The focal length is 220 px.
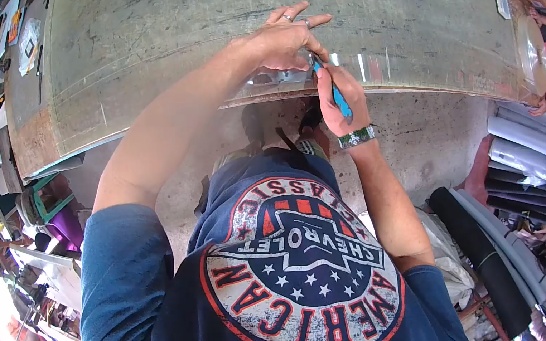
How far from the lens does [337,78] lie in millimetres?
298

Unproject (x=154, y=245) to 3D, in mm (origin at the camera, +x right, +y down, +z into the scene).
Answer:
(-117, 73, 186)

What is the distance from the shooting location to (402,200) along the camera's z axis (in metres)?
0.301

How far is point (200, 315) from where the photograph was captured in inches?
5.87

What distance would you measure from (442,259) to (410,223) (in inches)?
40.14

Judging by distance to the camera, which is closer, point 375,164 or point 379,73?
point 375,164

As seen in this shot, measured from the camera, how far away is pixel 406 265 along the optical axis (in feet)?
0.907

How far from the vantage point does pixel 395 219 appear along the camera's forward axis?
300mm

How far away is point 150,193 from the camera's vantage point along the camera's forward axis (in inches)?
8.69

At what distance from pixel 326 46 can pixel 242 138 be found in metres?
0.901

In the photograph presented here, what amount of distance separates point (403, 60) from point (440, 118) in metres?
1.296

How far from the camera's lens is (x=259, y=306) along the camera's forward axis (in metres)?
0.163

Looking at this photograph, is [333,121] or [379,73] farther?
[379,73]

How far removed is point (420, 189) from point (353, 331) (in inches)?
68.73

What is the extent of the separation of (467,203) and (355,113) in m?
1.982

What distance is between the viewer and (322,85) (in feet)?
1.014

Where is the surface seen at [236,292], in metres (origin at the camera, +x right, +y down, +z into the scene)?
(-0.034, 0.110, 0.176)

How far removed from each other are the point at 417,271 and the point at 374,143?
211 millimetres

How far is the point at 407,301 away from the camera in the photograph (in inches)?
7.11

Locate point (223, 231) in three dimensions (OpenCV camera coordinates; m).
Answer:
(-0.071, 0.087, 0.303)
